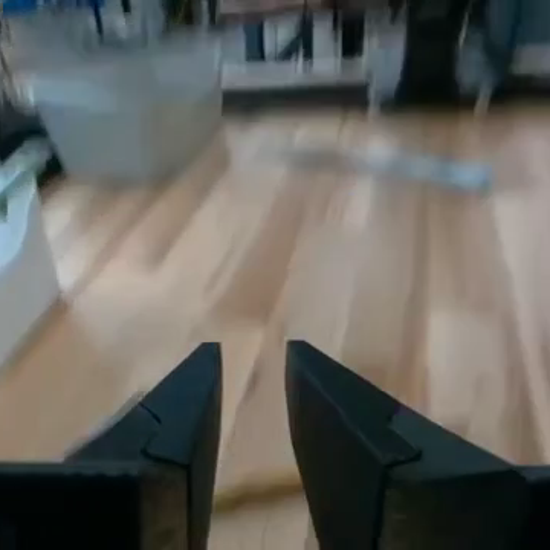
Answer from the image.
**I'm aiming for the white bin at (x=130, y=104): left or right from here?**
Left.

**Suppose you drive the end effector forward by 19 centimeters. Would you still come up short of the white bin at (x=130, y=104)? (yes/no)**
Yes.

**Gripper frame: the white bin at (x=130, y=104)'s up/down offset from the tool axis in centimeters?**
Up 5.1 centimeters.

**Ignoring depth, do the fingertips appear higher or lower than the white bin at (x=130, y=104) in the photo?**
Lower.

